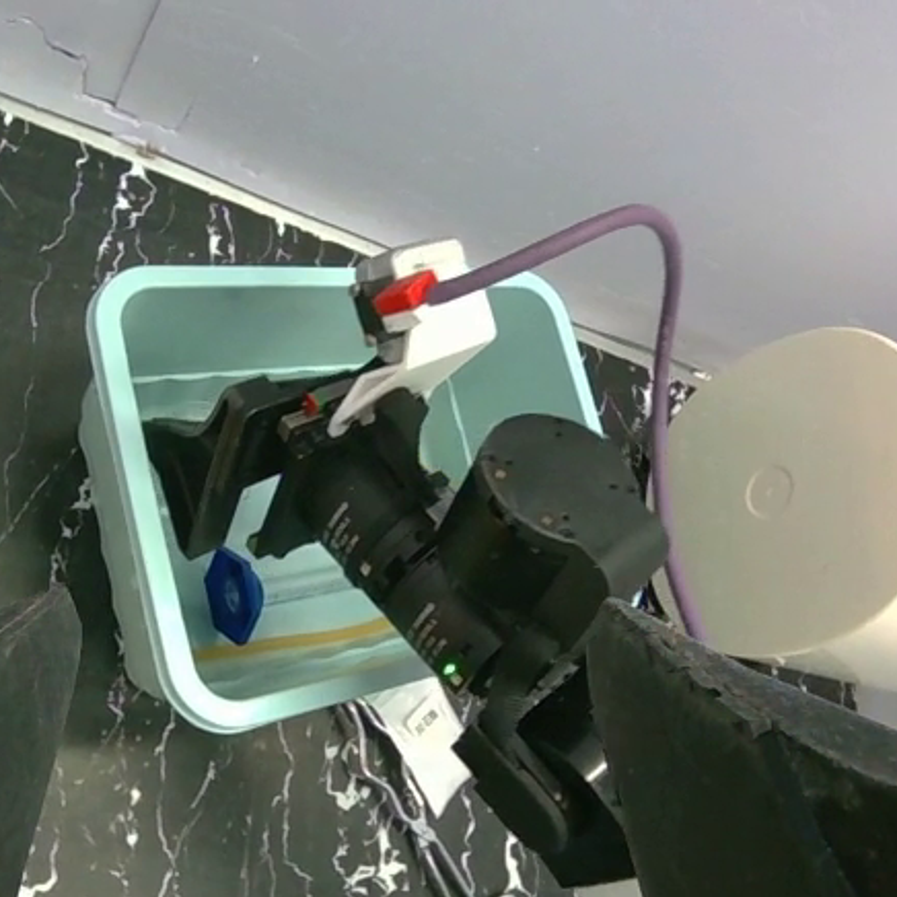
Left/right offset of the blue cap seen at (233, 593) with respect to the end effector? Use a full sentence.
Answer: Relative to the jaws, the side-to-side position of the blue cap seen at (233, 593) is 5.9 centimetres left.
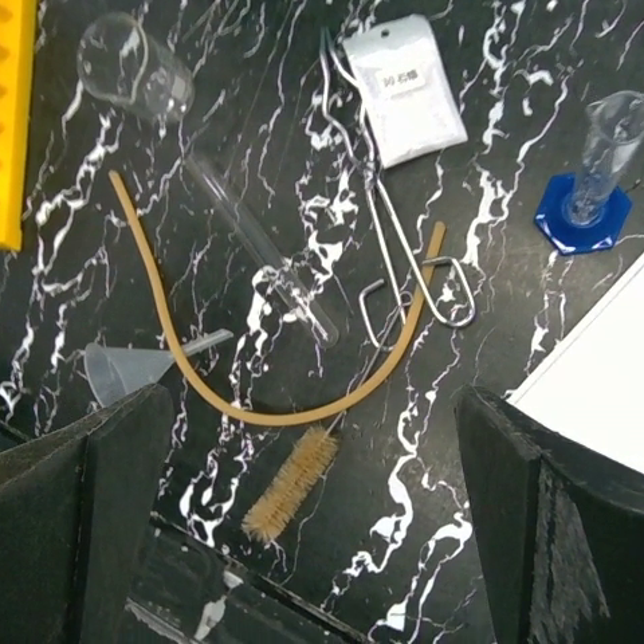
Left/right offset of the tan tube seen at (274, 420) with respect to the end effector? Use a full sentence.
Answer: Relative to the jaws, the side-to-side position of the tan tube seen at (274, 420) is 3.7 centimetres left.
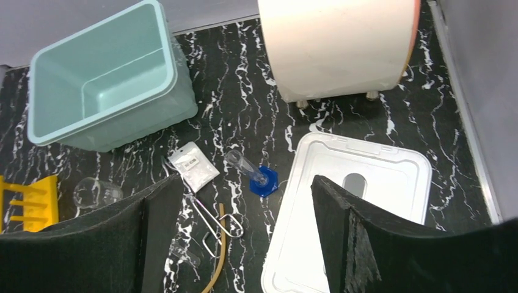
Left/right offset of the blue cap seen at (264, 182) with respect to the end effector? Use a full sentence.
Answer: Relative to the jaws, the side-to-side position of the blue cap seen at (264, 182) is 1.8 centimetres right.
